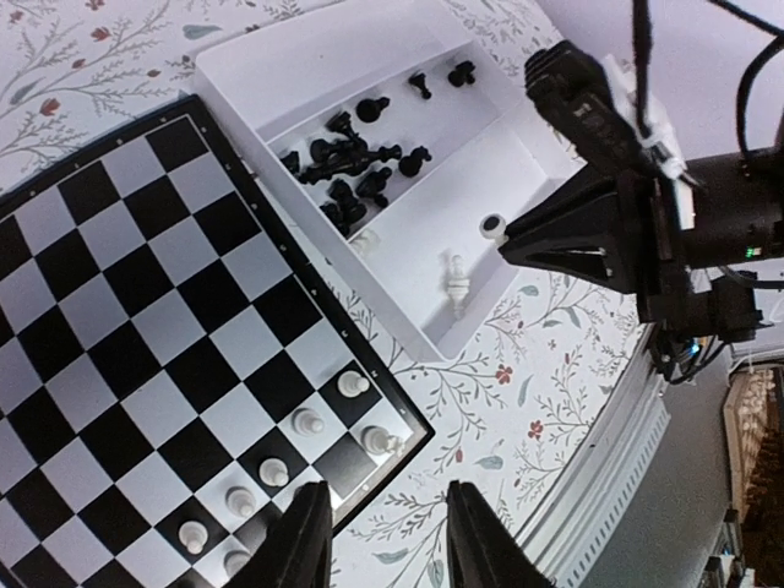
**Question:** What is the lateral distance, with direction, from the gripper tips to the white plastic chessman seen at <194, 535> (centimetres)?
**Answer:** Close to 10.7 cm to the left.

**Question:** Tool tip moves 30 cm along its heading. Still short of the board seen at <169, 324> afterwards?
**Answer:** Nope

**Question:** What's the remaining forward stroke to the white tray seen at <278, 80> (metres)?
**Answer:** 0.262 m from the fingertips.

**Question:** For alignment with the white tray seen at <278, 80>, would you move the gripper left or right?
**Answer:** Left, no doubt.

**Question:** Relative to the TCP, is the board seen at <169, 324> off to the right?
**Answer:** Nope

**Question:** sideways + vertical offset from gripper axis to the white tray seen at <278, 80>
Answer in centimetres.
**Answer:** Move 8.5 cm to the left and 10.8 cm up.

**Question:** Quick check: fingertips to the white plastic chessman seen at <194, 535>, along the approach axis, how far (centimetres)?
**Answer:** About 4.5 cm along the axis.

